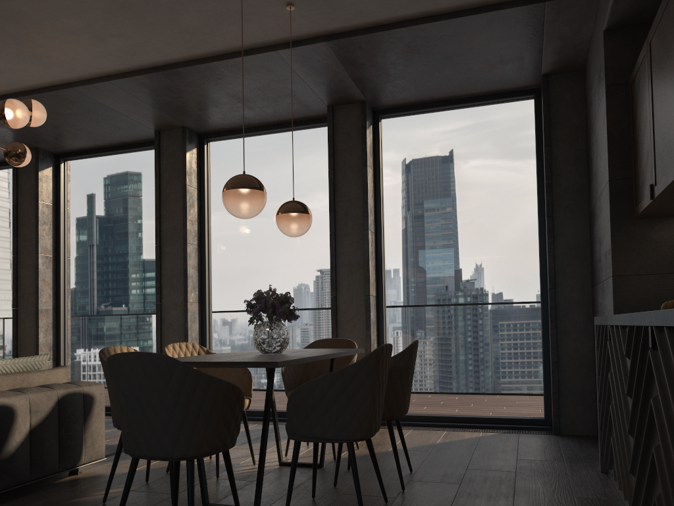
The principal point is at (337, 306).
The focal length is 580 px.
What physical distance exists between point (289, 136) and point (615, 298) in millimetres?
3610

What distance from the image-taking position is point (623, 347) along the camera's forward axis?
8.43 ft

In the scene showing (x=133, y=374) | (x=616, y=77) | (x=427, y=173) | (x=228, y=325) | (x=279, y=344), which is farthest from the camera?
(x=228, y=325)

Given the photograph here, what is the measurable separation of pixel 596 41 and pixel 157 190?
13.9 ft

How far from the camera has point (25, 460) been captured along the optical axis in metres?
3.25

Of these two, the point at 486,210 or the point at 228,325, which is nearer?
the point at 486,210

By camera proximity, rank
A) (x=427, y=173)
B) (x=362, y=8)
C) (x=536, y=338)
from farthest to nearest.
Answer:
1. (x=427, y=173)
2. (x=536, y=338)
3. (x=362, y=8)

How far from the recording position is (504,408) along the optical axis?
5.19m

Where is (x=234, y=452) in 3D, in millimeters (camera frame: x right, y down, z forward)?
(-766, 1092, 4351)

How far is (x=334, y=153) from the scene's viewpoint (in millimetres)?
5477

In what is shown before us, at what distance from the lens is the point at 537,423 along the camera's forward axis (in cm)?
506

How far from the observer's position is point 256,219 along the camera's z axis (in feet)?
19.7

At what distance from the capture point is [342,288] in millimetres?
5415

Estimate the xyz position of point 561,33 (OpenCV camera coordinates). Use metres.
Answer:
(1.62, -1.97, 4.20)

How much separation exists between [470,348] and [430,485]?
2.16 m

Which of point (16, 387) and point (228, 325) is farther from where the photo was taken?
point (228, 325)

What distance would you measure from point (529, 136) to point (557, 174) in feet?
1.81

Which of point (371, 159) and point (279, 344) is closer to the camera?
point (279, 344)

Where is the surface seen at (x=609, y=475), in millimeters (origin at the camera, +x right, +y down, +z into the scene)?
(1610, 996, 3430)

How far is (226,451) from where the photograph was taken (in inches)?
105

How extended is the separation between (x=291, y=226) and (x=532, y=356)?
2640 millimetres

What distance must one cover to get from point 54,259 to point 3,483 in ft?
13.7

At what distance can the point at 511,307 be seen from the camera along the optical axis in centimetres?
520
